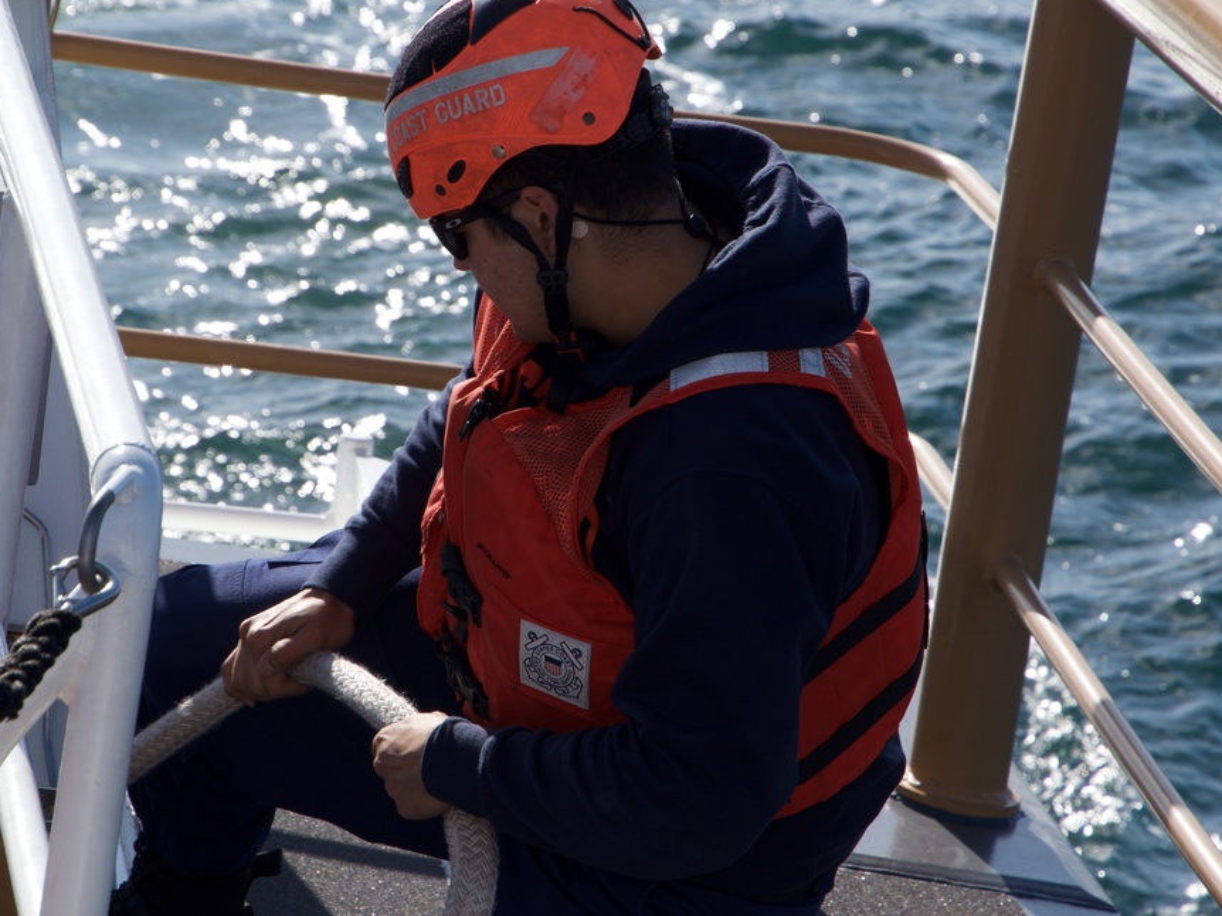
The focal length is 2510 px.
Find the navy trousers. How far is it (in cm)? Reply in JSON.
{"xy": [272, 735], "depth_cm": 207.9}
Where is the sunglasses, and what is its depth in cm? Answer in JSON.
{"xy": [465, 217], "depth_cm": 189.6}
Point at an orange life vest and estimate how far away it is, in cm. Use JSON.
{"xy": [580, 618], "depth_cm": 184.8}
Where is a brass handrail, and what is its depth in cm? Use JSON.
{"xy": [377, 90], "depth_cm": 295.3}
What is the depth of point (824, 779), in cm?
187.9
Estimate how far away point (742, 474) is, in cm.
172.3
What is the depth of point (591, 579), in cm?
184.1
